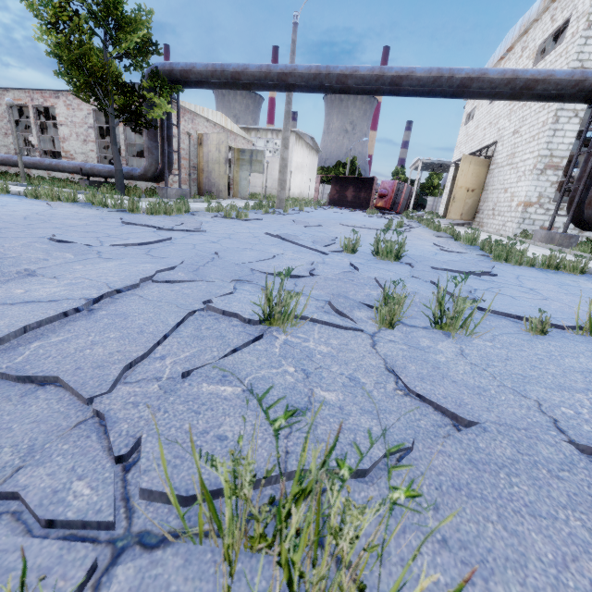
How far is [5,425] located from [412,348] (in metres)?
2.06

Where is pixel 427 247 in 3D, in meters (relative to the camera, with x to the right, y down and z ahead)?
(3.27, -1.21, 7.35)

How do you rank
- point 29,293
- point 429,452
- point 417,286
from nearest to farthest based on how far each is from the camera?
point 429,452, point 29,293, point 417,286

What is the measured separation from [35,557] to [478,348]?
236 cm

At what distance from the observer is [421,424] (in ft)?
4.28

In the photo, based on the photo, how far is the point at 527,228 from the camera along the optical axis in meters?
14.1

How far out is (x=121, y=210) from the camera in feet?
25.0

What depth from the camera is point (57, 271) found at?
273 cm

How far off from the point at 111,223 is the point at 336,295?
5.19 m

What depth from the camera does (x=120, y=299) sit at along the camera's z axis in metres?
2.17

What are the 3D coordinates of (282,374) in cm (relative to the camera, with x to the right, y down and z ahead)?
(-7, 39, 146)

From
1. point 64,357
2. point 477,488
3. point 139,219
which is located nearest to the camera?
point 477,488

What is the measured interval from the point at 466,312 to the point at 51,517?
3114 mm

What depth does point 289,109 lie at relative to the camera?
15.1 meters

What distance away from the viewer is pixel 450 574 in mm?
723

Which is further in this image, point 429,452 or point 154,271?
point 154,271

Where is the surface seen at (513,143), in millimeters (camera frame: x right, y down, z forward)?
(11867, -8289, 16125)

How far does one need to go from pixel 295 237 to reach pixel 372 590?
5.95 meters

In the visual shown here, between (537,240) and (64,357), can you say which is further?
(537,240)

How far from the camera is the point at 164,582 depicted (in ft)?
2.20

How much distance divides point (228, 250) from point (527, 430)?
3.81 metres

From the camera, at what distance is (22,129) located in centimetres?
2973
